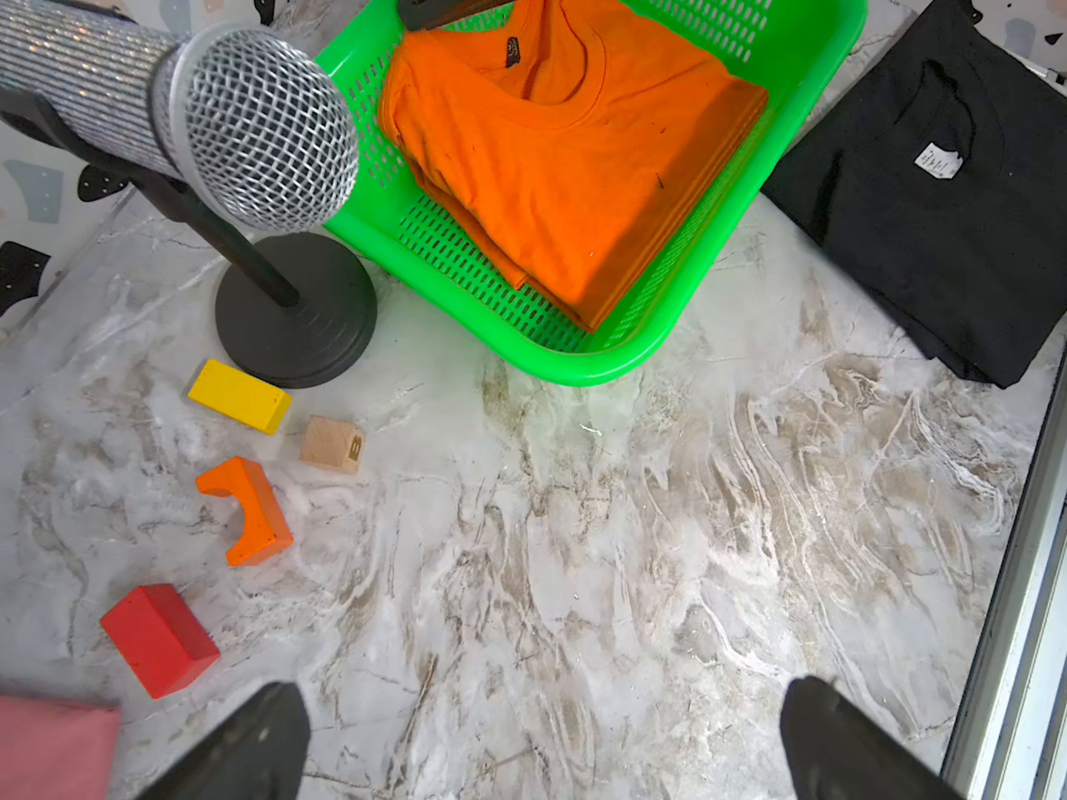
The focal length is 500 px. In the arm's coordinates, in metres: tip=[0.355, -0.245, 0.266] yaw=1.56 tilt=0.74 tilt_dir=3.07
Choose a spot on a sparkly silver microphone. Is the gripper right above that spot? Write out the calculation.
Sparkly silver microphone: pixel (218, 107)
Going straight down, the gripper lands at: (530, 605)
Offset right in the picture ≈ -0.088 m
Offset up in the picture ≈ 0.133 m
Picture right, in the arm's axes = (cos(yaw), sin(yaw)) = (cos(1.56), sin(1.56)) = (0.011, 1.000)
Picture up, in the arm's axes = (-sin(yaw), cos(yaw)) = (-1.000, 0.011)
Move = offset right × picture right + offset up × picture up = -0.088 × (0.011, 1.000) + 0.133 × (-1.000, 0.011) = (-0.134, -0.087) m
Goal = tip + move = (0.355, -0.245) + (-0.134, -0.087) = (0.221, -0.332) m
Distance to move = √((-0.134)² + (-0.087)²) = 0.160 m
Lined up (within 0.02 m)? 0.160 ≥ 0.02, so no
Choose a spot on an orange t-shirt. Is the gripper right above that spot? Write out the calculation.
Orange t-shirt: pixel (569, 123)
Going straight down, the gripper lands at: (530, 605)
Offset right in the picture ≈ 0.026 m
Offset up in the picture ≈ 0.335 m
Picture right, in the arm's axes = (cos(yaw), sin(yaw)) = (cos(1.56), sin(1.56)) = (0.011, 1.000)
Picture up, in the arm's axes = (-sin(yaw), cos(yaw)) = (-1.000, 0.011)
Move = offset right × picture right + offset up × picture up = 0.026 × (0.011, 1.000) + 0.335 × (-1.000, 0.011) = (-0.335, 0.030) m
Goal = tip + move = (0.355, -0.245) + (-0.335, 0.030) = (0.020, -0.215) m
Distance to move = √((-0.335)² + 0.030²) = 0.336 m
Lined up (within 0.02 m)? 0.336 ≥ 0.02, so no
